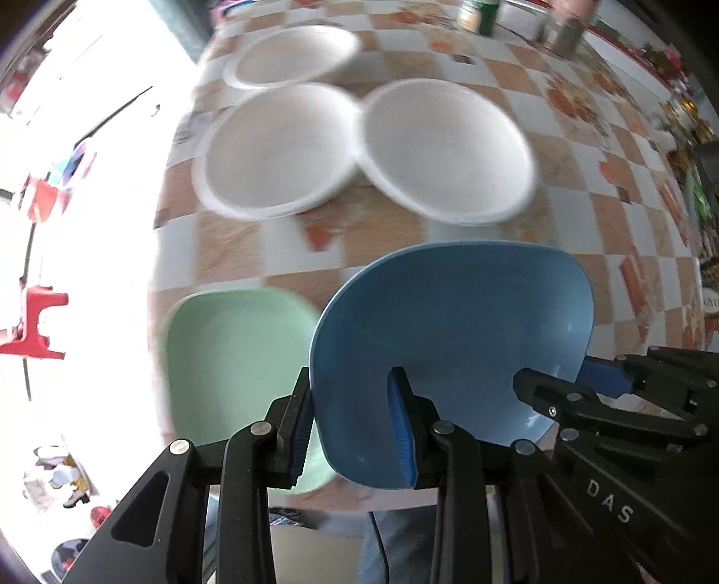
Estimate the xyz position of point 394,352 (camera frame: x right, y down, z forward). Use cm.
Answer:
(1.9, 2.2, 12.5)

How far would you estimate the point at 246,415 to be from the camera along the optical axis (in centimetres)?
19.5

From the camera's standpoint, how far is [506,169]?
0.586 ft

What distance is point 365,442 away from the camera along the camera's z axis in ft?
0.412

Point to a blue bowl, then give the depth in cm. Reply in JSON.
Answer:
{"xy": [454, 341], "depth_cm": 12.7}

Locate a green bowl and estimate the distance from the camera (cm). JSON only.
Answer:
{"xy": [234, 359], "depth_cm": 20.1}

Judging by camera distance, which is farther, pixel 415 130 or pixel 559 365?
pixel 415 130

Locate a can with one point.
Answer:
[476,16]

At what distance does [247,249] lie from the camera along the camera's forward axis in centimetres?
21.0

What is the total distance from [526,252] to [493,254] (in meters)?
0.017

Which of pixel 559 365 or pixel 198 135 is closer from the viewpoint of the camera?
pixel 559 365

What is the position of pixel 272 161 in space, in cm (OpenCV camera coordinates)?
(-7.2, -12.9, 21.5)

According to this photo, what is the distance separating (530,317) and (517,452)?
0.264 ft

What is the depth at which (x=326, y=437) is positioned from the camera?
4.42 inches

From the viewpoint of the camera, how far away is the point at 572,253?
193mm

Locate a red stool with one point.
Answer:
(33, 324)

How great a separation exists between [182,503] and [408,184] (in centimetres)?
22.2

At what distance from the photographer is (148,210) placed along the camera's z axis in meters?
0.224

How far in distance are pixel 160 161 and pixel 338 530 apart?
103.5 centimetres

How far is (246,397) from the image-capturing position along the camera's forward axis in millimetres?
197

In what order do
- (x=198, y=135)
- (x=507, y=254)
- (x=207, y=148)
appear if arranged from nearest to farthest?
(x=507, y=254), (x=207, y=148), (x=198, y=135)
